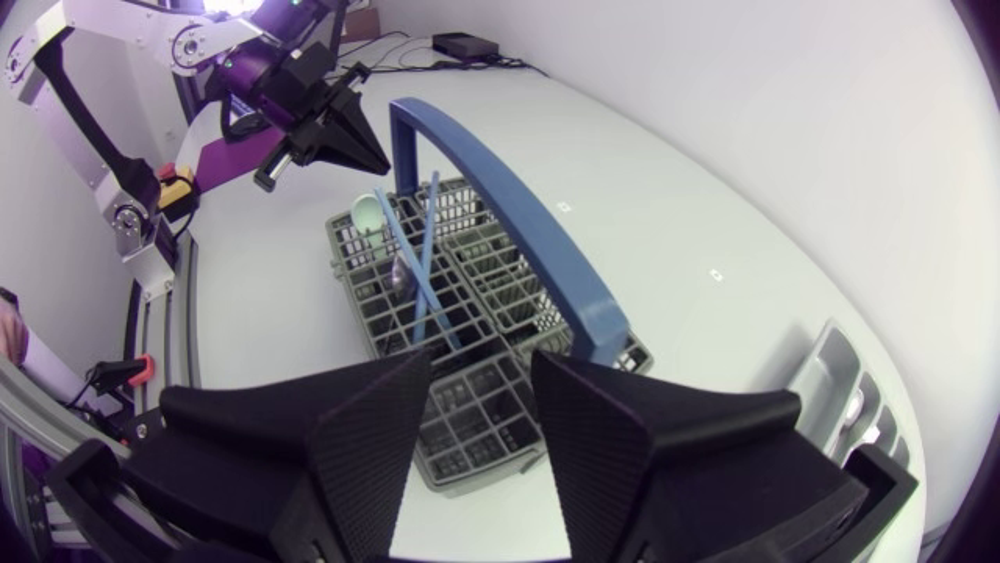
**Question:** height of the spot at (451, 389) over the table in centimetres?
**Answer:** 11.9 centimetres.

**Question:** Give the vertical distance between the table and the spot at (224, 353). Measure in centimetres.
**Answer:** 0.0 centimetres.

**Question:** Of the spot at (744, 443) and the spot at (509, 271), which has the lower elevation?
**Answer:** The spot at (509, 271).

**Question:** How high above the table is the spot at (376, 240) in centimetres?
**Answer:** 11.4 centimetres.

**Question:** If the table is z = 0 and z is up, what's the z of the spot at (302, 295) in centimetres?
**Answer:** 0.0 centimetres.

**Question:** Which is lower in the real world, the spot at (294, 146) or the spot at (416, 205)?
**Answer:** The spot at (416, 205).

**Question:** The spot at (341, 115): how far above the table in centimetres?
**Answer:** 17.1 centimetres.

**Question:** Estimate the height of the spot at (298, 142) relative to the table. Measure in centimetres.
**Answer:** 16.6 centimetres.

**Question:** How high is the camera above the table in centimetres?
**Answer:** 29.9 centimetres.

